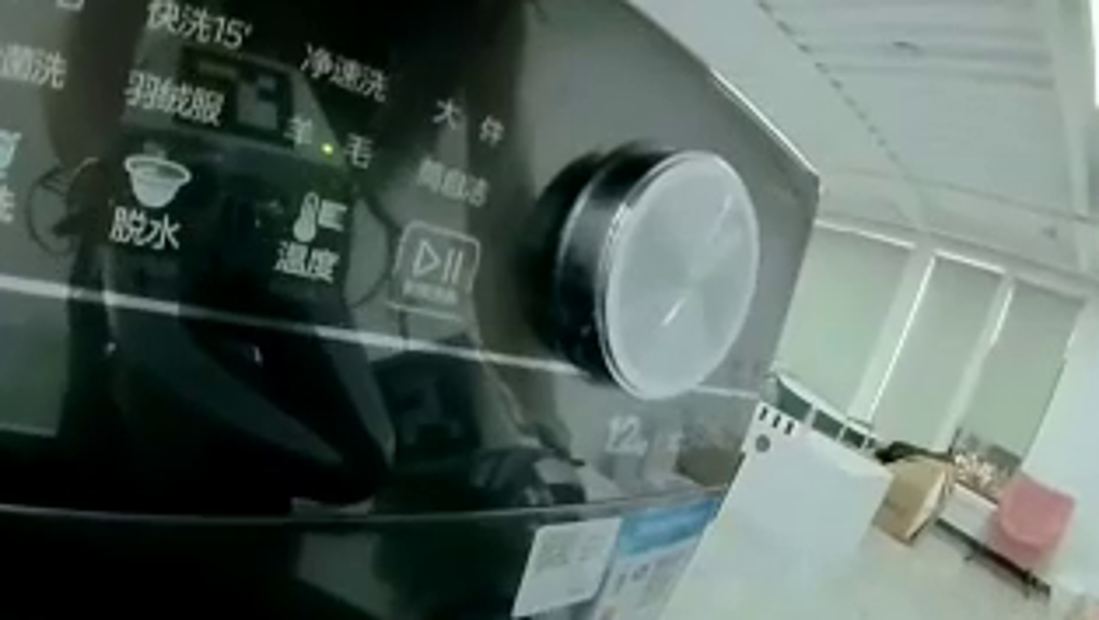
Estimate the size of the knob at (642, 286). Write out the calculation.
True span ~ 5.9 cm
Edge pixels: (633, 392), (655, 148)
Span in the image = sqrt((655 - 633)**2 + (392 - 148)**2) = 245 px
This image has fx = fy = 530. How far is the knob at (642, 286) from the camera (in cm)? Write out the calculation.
Distance from the camera = focal length * true span / span in the image = 530 * 5.9 / 245 = 12.8 cm
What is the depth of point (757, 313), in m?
0.183
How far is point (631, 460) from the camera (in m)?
0.164
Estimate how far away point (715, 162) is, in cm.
11.9
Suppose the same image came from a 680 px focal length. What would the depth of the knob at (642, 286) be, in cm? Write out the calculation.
Distance from the camera = focal length * true span / span in the image = 680 * 5.9 / 245 = 16.4 cm
